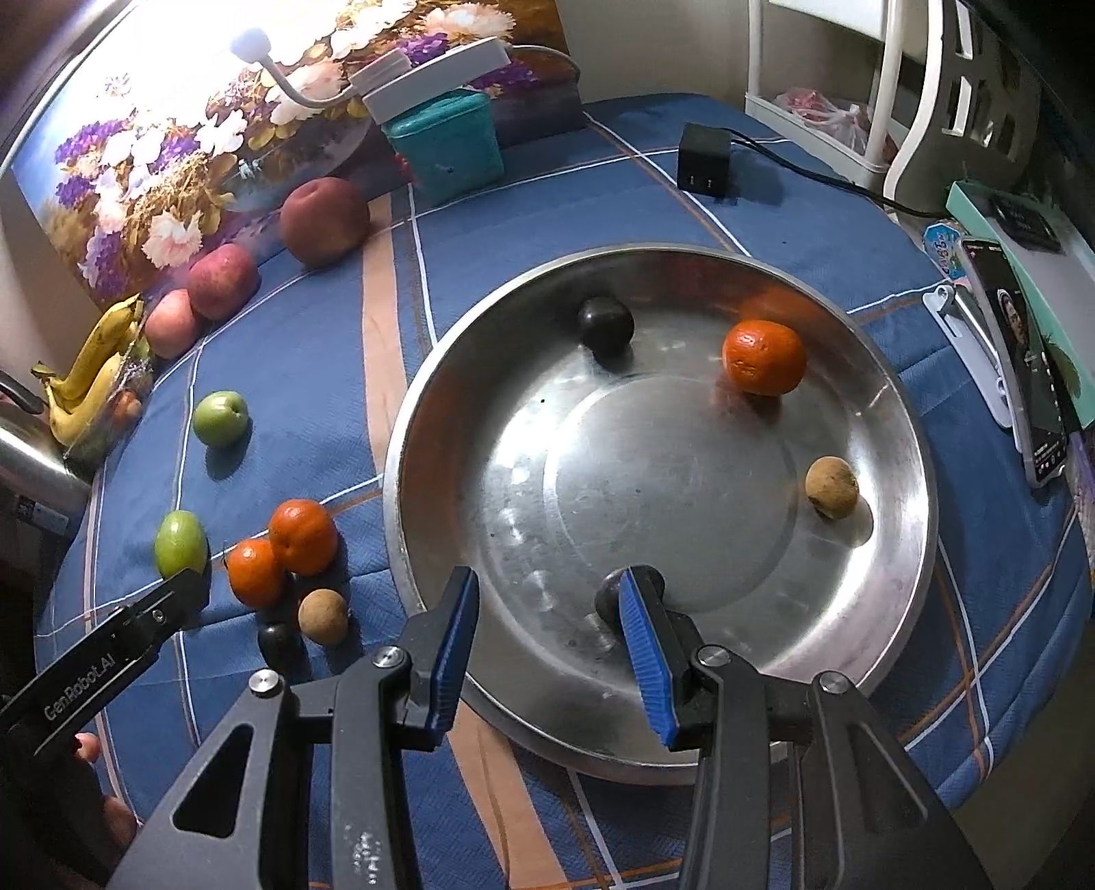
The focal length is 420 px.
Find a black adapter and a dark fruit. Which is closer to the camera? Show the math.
Black adapter: pixel (705, 146), depth: about 21.2 cm
Dark fruit: pixel (606, 322), depth: about 18.5 cm
Compare the depths: 18.5 < 21.2
Closer: dark fruit
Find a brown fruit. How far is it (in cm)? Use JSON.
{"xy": [325, 214], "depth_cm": 24.2}
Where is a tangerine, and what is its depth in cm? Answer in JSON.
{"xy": [302, 530], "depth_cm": 16.5}
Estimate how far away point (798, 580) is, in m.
0.147
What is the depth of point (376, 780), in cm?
4.6
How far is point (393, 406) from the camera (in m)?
0.209
